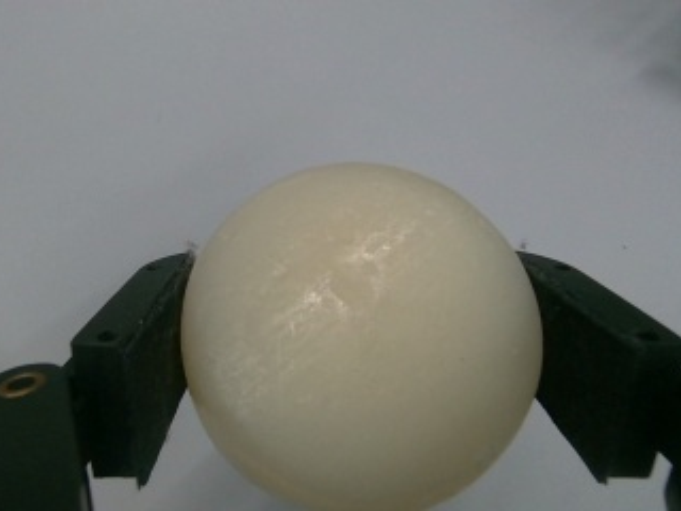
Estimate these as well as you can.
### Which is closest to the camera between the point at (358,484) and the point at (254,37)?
point at (358,484)

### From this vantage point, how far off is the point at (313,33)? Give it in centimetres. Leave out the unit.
26.4

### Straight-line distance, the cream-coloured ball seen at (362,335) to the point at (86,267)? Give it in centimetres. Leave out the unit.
15.8

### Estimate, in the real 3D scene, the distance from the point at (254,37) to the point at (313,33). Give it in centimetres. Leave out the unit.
3.4

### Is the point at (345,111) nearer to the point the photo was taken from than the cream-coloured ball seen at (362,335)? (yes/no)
no

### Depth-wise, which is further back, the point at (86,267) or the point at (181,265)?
point at (86,267)

